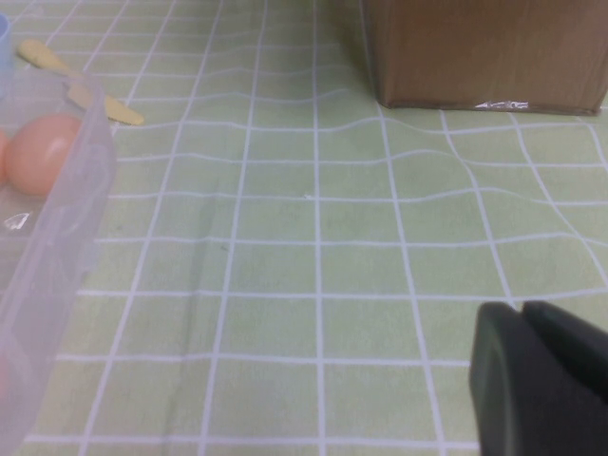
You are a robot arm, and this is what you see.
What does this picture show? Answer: A pale green surface with a grid of white lines, with a clear container holding round reddish-orange items at the left, a brown box-like object at the top right, and a dark blurry shape at the lower right.
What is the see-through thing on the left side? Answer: It is a clear plastic container with rounded orange-pink items inside.
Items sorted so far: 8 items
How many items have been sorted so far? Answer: 8 items have been sorted so far.
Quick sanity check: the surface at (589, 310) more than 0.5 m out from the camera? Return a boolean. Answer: False
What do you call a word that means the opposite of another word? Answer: A word that means the opposite of another is called an antonym.
